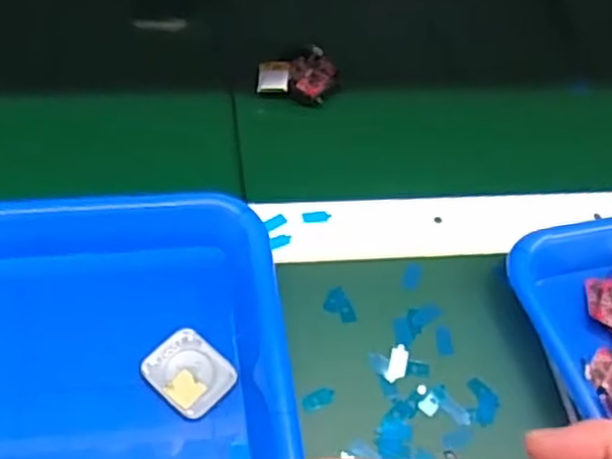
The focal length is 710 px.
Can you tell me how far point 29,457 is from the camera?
30.6cm

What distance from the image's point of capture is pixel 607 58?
1395mm

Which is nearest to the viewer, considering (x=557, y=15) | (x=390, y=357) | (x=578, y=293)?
(x=390, y=357)

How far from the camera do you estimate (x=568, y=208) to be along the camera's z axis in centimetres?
43.0

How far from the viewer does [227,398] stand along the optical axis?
1.079 ft

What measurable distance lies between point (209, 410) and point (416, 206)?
0.177 m

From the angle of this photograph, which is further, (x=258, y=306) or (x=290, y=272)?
(x=290, y=272)

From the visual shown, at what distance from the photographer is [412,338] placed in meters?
0.366

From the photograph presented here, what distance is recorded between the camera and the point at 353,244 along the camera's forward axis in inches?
15.70

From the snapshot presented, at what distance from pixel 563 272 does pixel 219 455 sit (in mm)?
213

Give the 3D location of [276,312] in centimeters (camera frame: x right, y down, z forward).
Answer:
(-1.4, 3.9, 33.4)

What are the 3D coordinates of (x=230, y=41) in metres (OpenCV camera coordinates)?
(-0.140, -0.347, 1.296)

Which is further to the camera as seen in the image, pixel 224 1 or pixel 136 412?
pixel 224 1

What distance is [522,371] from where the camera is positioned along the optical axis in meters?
0.363

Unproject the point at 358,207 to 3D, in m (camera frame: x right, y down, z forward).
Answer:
(0.030, -0.013, 0.416)

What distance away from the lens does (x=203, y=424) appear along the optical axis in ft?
1.061

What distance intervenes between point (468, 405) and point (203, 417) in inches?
5.08

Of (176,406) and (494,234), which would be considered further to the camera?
(494,234)

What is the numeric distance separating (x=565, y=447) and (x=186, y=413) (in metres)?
0.166

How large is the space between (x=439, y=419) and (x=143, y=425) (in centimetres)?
14.0

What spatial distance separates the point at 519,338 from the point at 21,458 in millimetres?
251

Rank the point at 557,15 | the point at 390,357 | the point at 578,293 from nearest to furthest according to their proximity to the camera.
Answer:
the point at 390,357
the point at 578,293
the point at 557,15

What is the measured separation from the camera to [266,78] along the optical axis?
45.7cm
